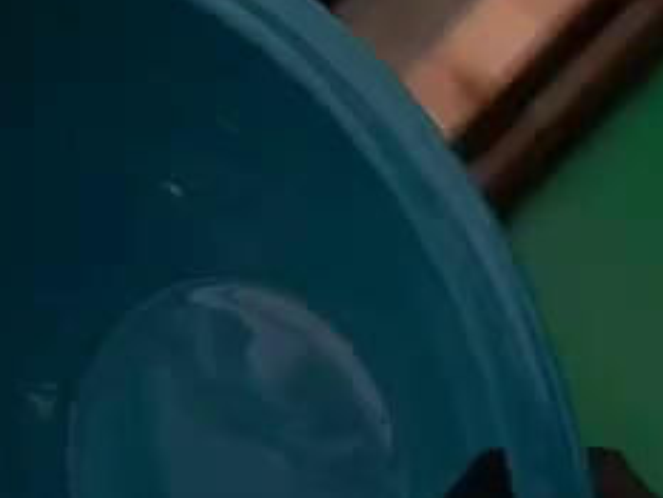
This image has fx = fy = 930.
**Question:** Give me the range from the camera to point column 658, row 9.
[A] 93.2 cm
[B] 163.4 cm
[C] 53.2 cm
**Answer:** C

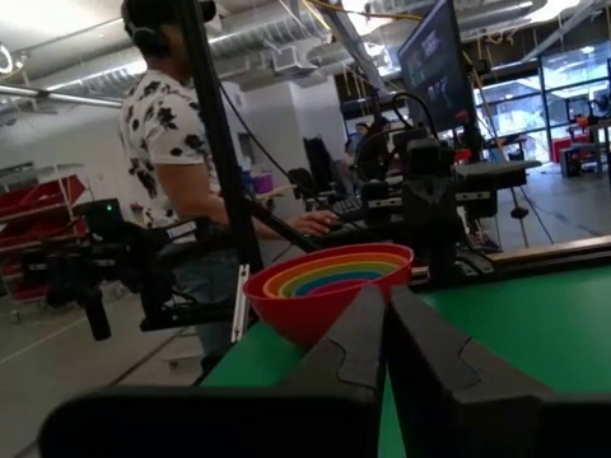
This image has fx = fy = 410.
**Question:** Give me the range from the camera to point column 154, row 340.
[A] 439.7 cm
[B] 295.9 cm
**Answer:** B

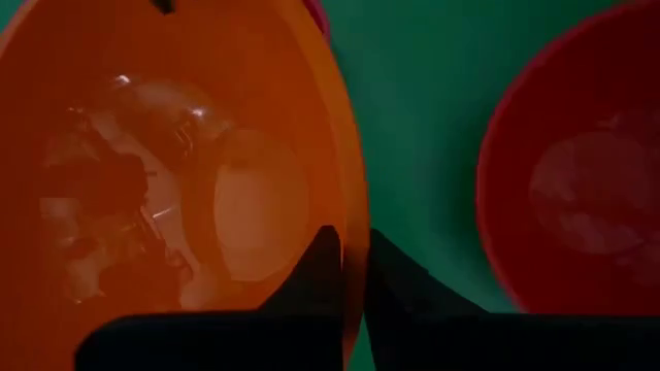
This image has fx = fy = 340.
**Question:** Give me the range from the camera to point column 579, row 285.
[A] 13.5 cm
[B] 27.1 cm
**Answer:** B

